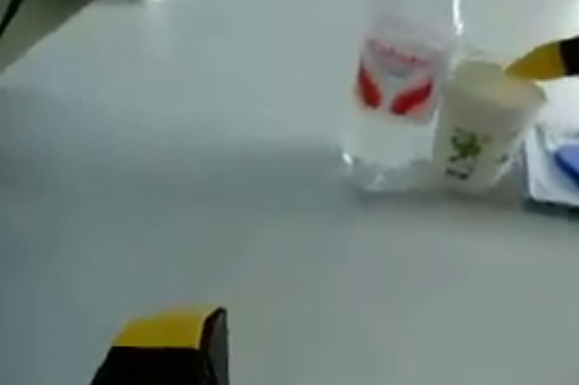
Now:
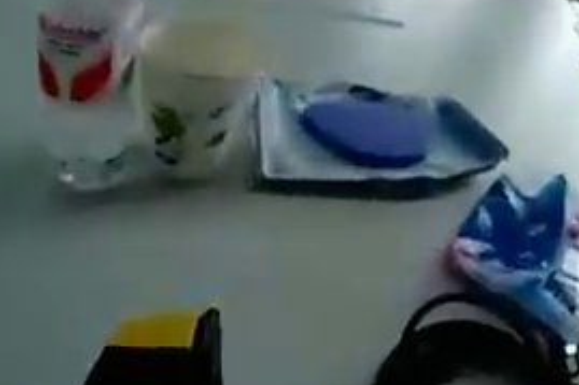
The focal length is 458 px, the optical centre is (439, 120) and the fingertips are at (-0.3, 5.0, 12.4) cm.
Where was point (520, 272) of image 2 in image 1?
out of view
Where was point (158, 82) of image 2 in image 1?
[462, 109]
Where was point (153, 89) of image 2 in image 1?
[455, 115]
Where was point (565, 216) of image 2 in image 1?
out of view
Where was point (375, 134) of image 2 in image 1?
out of view
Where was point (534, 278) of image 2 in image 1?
out of view
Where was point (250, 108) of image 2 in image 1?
[522, 141]
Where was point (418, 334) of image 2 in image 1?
out of view
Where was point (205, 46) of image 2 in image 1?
[506, 85]
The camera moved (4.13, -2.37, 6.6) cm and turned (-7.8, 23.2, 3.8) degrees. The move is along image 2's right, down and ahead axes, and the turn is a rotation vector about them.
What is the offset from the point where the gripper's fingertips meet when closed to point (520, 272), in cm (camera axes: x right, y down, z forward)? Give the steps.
Match in image 1: out of view, so can't triangulate
Depth ≈ 26.2 cm
Right of the camera ≈ 4.8 cm
Down from the camera ≈ 9.2 cm
From the fingertips = (right, down, depth) - fingertips = (4.8, 9.2, 26.2) - (-0.3, 5.0, 12.4) = (5.1, 4.2, 13.8) cm
Between the fingers? no
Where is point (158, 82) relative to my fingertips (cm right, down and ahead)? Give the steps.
Match in image 1: (462, 109)
Lens distortion: too large to triangulate
Depth ≈ 20.1 cm
Right of the camera ≈ -14.4 cm
Down from the camera ≈ -1.9 cm
From the fingertips = (right, down, depth) - fingertips = (-14.4, -1.9, 20.1) - (-0.3, 5.0, 12.4) = (-14.1, -6.9, 7.7) cm
Between the fingers? no
